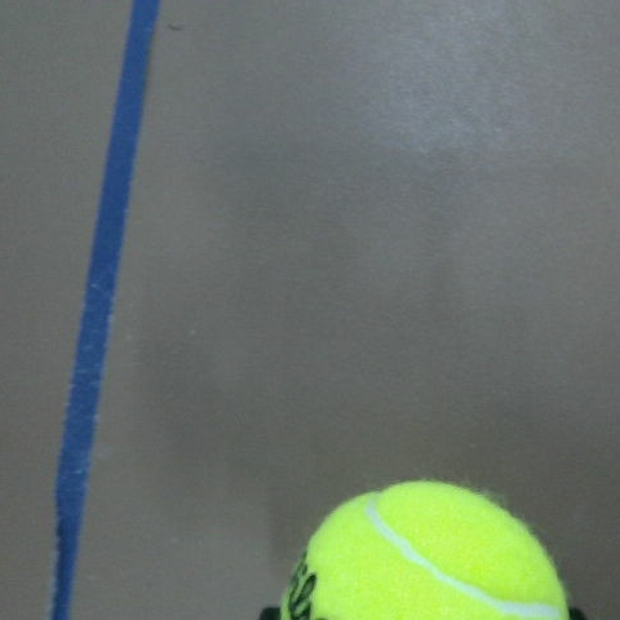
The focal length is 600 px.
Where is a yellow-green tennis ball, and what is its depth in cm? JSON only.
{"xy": [423, 549], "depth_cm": 12.9}
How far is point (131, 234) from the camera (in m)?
0.228
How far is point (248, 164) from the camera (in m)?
0.228
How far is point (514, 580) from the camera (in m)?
0.129
